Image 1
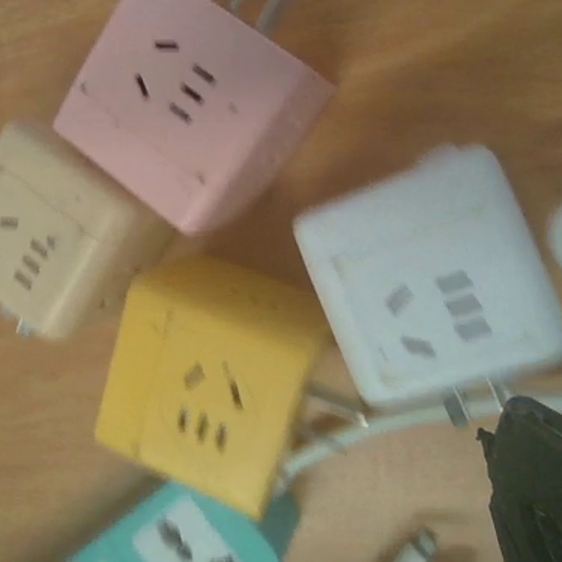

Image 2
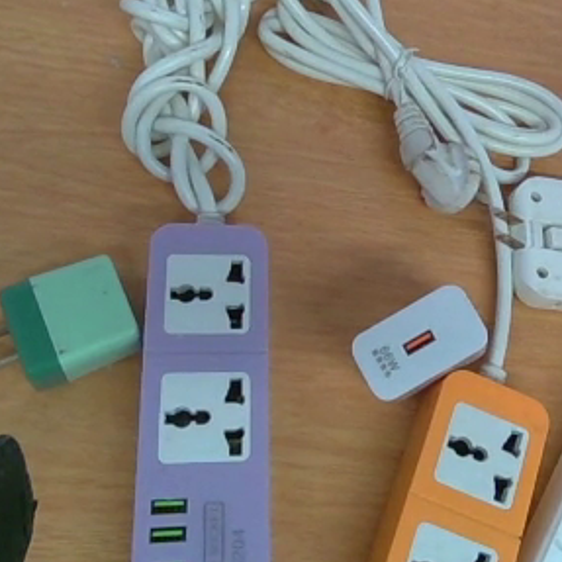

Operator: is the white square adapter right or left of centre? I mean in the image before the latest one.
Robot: right
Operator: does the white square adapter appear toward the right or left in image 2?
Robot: right
